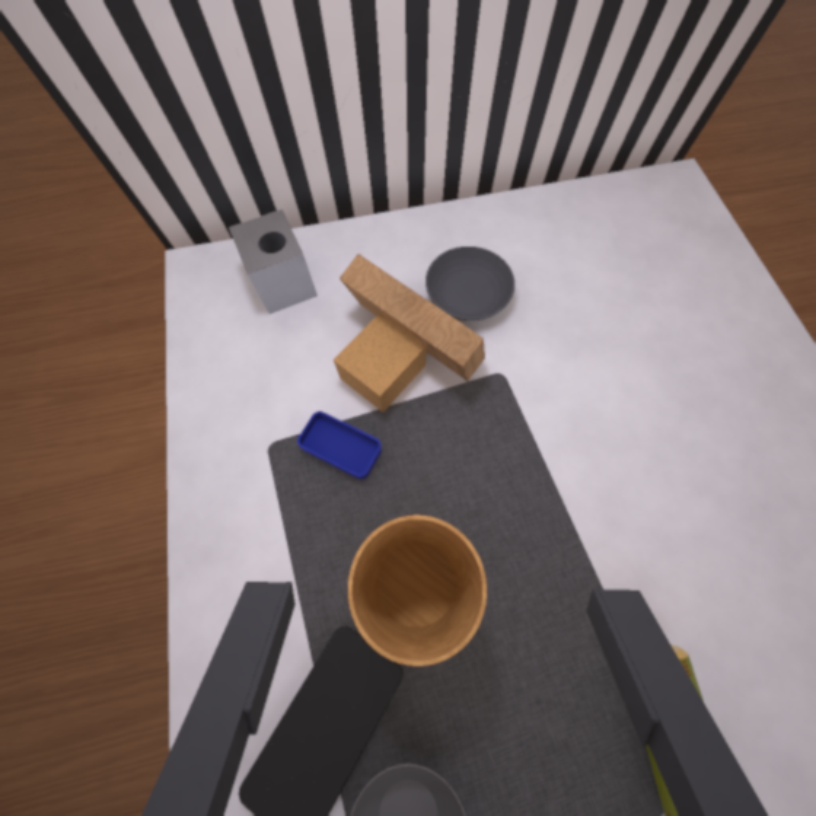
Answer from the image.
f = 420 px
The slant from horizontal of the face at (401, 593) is 0°.
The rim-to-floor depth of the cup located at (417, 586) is 5.1 inches.
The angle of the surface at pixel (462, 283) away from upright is 90°.
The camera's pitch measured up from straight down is 22°.
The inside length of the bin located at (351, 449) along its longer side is 3.2 inches.
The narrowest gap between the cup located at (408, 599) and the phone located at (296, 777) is 1.0 inches.
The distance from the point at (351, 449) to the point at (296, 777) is 11.5 inches.
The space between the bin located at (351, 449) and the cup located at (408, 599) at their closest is 2.9 inches.
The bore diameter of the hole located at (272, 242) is 1.3 inches.
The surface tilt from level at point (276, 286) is 90°.
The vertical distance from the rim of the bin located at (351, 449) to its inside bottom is 0.6 inches.
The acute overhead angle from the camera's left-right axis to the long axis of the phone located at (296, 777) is 58°.
